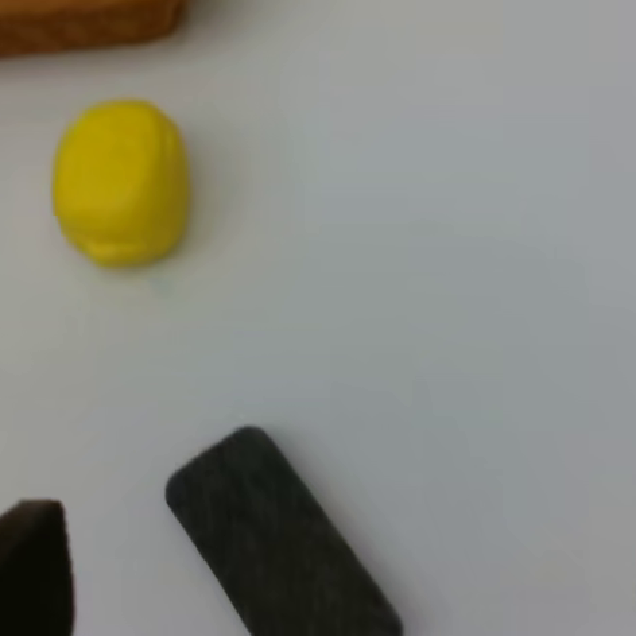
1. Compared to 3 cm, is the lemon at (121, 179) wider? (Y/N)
Y
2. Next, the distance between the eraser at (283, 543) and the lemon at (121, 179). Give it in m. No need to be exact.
The 3D distance between the eraser at (283, 543) and the lemon at (121, 179) comes to 0.17 m.
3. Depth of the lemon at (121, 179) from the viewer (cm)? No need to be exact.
The z-distance from the camera to the lemon at (121, 179) is 35 cm.
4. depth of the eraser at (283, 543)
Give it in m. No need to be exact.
The camera sees the eraser at (283, 543) at a depth of 0.32 m.
